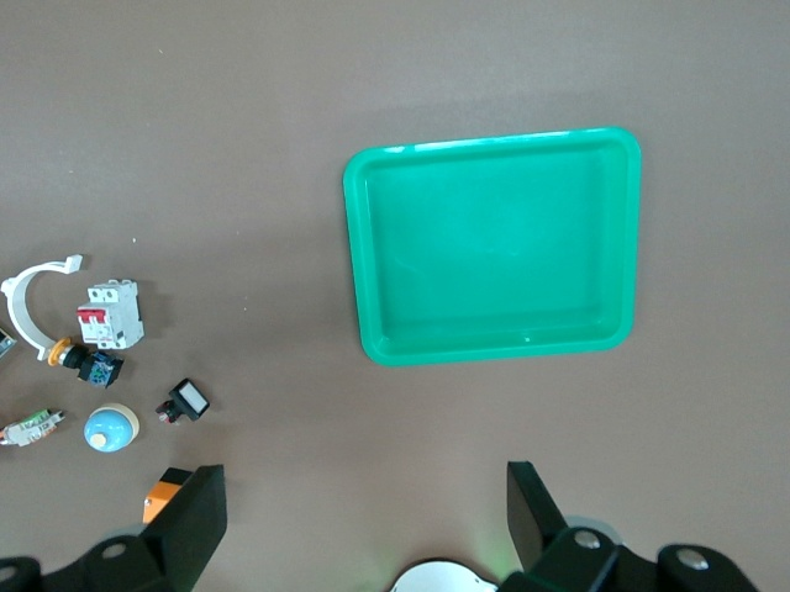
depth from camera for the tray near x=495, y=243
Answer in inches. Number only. 22.7
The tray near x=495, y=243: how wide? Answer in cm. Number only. 33.0
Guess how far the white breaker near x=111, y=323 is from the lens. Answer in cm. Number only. 55.4
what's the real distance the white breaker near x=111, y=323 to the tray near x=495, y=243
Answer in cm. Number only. 46.3
